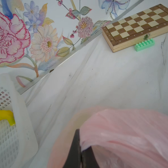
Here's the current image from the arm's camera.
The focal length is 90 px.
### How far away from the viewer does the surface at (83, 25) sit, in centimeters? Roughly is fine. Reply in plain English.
41 cm from the camera.

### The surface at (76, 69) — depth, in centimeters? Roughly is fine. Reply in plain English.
I'd estimate 36 cm.

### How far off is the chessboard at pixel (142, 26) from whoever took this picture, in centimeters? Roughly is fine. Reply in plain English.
Maybe 34 cm.

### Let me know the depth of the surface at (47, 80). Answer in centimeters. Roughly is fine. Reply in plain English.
Close to 37 cm.

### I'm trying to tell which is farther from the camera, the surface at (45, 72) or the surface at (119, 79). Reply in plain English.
The farther one is the surface at (45, 72).

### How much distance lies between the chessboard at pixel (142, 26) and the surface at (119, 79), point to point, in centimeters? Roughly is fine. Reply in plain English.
It's about 21 cm.

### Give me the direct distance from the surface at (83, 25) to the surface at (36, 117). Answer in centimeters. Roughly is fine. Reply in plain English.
About 40 cm, straight-line.

